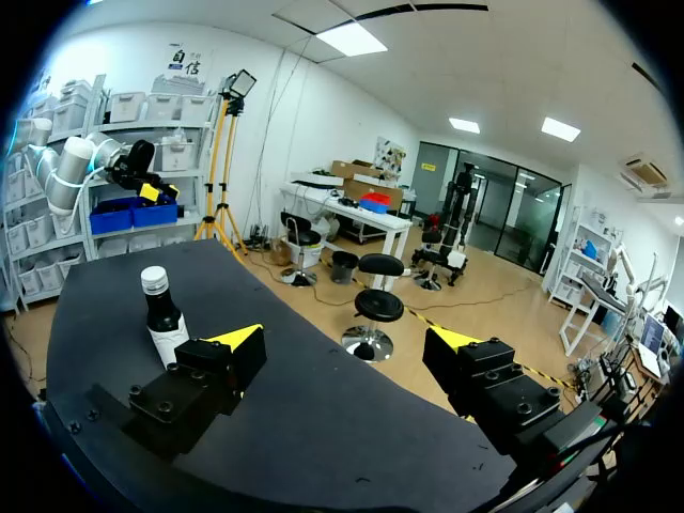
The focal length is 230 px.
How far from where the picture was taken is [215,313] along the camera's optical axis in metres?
0.451

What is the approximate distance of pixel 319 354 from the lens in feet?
1.354

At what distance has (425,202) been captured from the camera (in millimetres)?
4809

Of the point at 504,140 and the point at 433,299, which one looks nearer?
the point at 433,299

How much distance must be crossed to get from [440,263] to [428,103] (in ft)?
8.164

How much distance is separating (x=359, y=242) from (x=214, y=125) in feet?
7.923

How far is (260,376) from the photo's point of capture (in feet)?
1.091

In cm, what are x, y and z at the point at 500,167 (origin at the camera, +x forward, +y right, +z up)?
(354.6, 310.2, 178.9)

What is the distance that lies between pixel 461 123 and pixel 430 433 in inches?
163.45

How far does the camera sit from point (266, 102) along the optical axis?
76.13 inches

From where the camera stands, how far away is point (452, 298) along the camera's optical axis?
223.2 centimetres

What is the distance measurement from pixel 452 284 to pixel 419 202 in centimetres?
287.1

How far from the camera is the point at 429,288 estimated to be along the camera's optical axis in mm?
2405

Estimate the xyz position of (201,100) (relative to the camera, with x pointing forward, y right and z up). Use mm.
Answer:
(1174, -1153, 1216)

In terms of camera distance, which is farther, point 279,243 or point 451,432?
point 279,243

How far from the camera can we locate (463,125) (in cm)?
305.8

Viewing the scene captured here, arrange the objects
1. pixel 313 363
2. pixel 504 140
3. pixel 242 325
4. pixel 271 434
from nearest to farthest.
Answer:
pixel 271 434 < pixel 313 363 < pixel 242 325 < pixel 504 140

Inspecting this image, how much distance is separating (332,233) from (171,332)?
2900mm

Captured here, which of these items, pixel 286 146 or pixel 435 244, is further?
pixel 435 244

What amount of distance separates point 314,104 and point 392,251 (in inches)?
90.21

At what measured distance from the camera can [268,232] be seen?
274.4 centimetres

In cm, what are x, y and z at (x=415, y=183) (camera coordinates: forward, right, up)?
(486.5, 155.6, 166.7)

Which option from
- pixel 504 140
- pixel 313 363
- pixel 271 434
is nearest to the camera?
pixel 271 434
